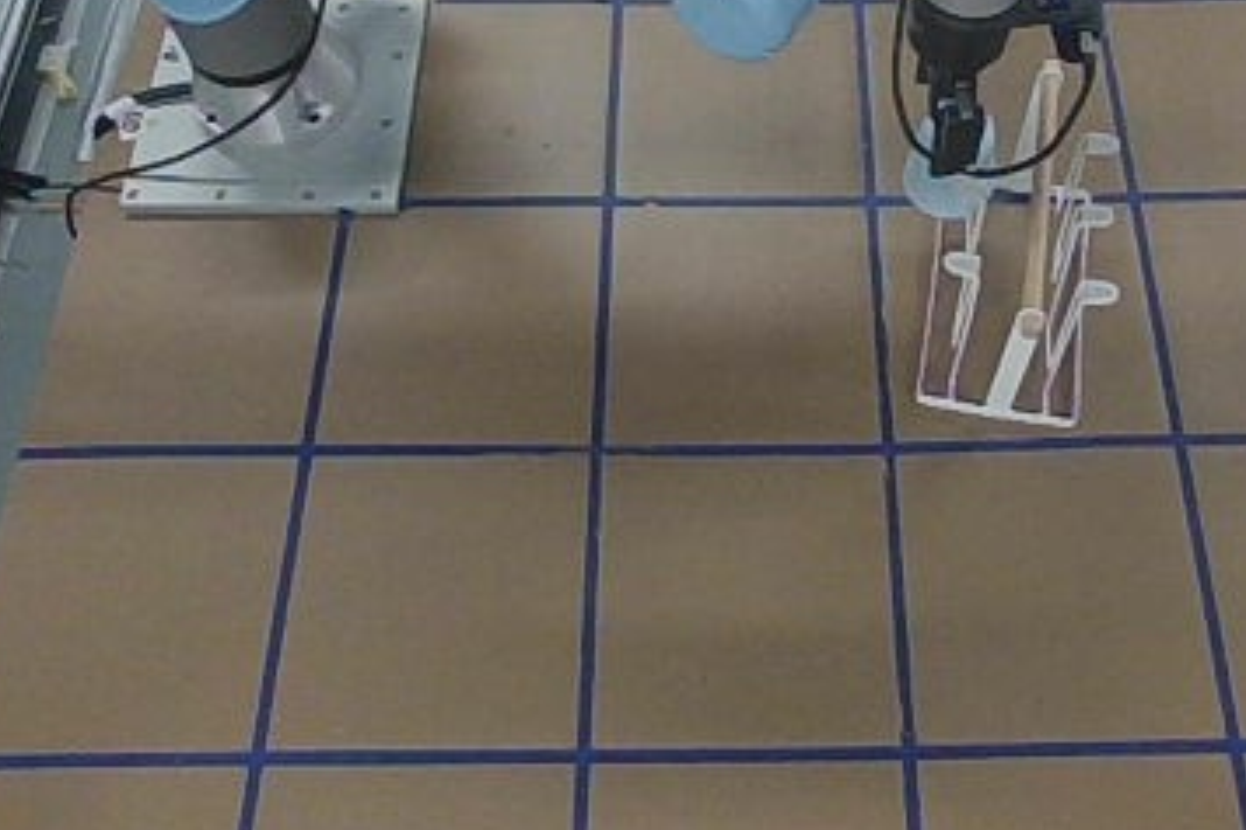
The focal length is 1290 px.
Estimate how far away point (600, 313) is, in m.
1.122
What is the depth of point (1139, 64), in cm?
125.2
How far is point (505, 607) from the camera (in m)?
1.000
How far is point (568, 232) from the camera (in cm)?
116.3
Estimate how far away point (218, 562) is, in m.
1.020
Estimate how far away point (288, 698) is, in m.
0.967
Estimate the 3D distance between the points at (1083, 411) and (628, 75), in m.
0.530
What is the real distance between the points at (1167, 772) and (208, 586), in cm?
73.6
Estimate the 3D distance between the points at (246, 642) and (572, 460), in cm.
28.0
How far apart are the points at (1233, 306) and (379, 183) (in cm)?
76.8
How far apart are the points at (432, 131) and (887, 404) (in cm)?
49.9
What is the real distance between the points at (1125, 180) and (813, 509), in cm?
42.9
